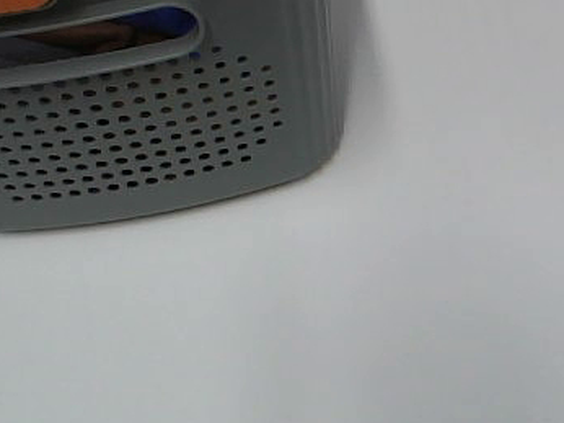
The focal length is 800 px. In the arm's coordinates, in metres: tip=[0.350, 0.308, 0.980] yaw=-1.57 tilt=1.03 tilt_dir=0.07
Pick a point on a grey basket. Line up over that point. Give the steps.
Grey basket: pixel (116, 123)
Spot straight below the gripper: below the picture
Gap right in the picture ≈ -0.106 m
Gap up in the picture ≈ 0.204 m
Picture right, in the arm's axes = (cos(yaw), sin(yaw)) = (cos(-1.57), sin(-1.57)) = (0.001, -1.000)
Picture up, in the arm's axes = (-sin(yaw), cos(yaw)) = (1.000, 0.001)
Move = gap right × picture right + gap up × picture up = -0.106 × (0.001, -1.000) + 0.204 × (1.000, 0.001) = (0.204, 0.106) m
New position = tip + move = (0.350, 0.308) + (0.204, 0.106) = (0.554, 0.414) m
Distance to move = √(0.204² + 0.106²) = 0.230 m
Lined up to begin with (within 0.02 m)? 0.230 ≥ 0.02, so no
